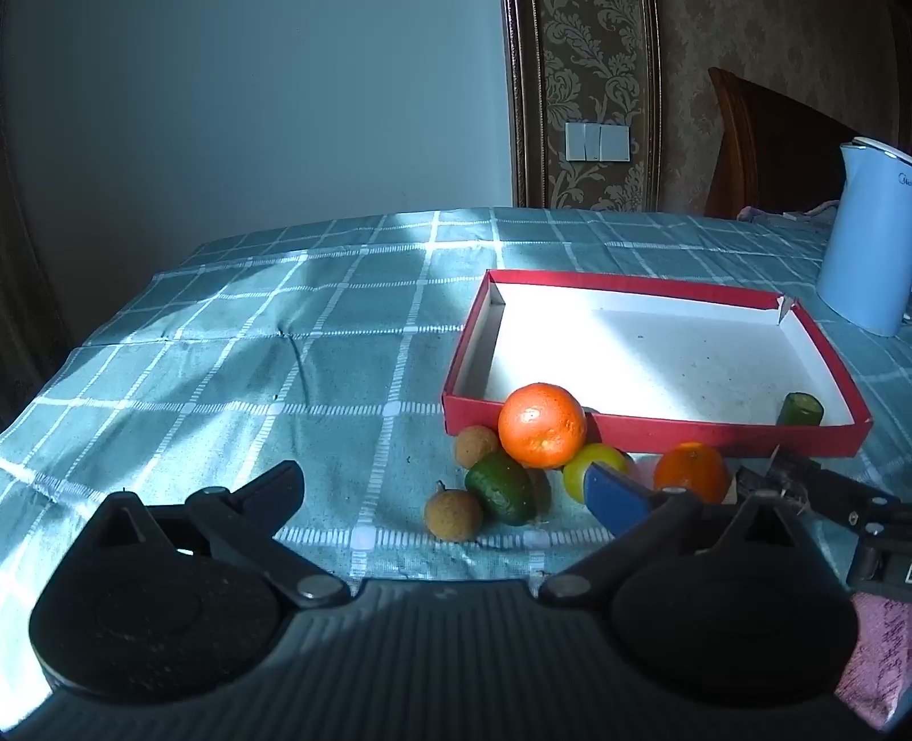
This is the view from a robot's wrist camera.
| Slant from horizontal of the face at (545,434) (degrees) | 63 |
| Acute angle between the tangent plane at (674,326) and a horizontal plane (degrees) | 3 |
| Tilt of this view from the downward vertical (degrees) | 53 |
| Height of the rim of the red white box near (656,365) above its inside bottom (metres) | 0.031 |
